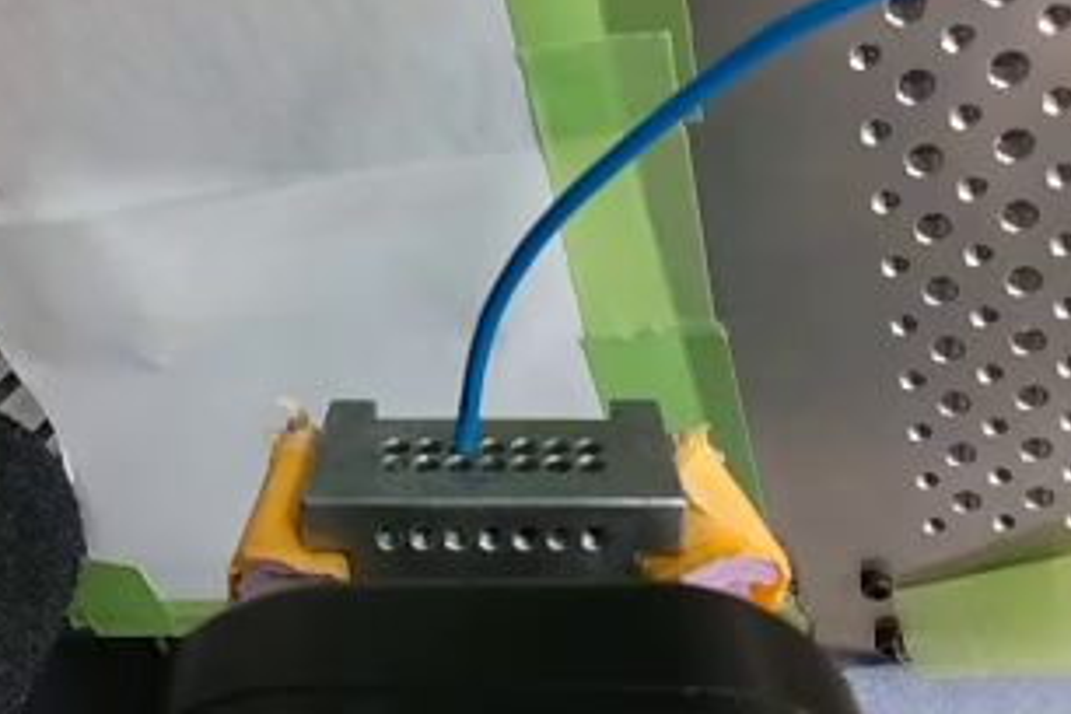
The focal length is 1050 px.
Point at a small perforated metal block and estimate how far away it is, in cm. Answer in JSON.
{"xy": [565, 502], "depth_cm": 11.4}
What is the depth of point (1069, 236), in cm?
26.7
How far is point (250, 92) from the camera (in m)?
0.311
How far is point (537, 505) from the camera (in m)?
0.114
